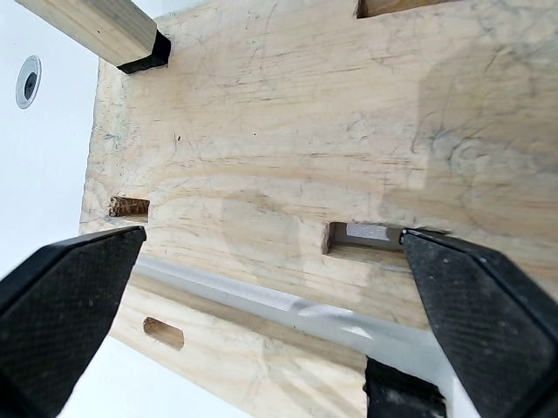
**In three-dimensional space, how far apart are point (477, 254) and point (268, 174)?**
about 8.9 cm

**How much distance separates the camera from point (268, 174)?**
about 13.0 cm

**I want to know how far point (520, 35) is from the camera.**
about 11.1 cm

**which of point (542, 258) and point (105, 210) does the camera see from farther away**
point (105, 210)

